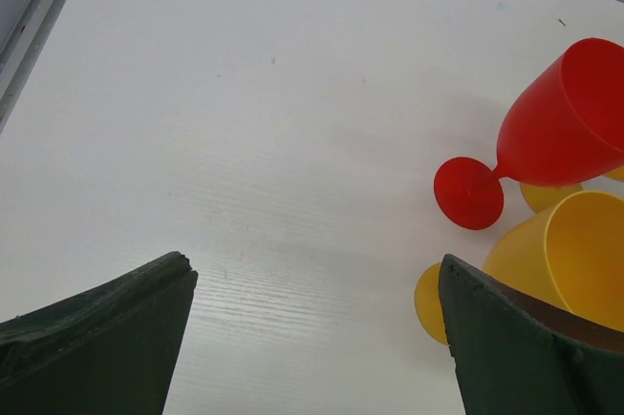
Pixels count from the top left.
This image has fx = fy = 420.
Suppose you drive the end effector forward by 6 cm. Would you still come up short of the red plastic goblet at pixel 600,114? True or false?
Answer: true
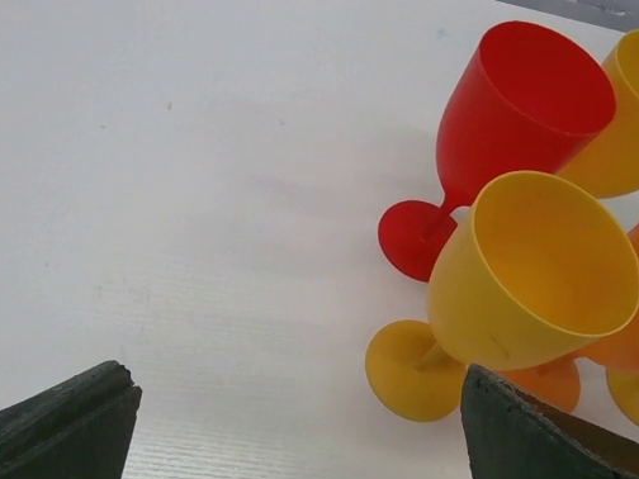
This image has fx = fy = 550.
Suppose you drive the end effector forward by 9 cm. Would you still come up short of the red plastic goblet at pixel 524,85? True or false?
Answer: true
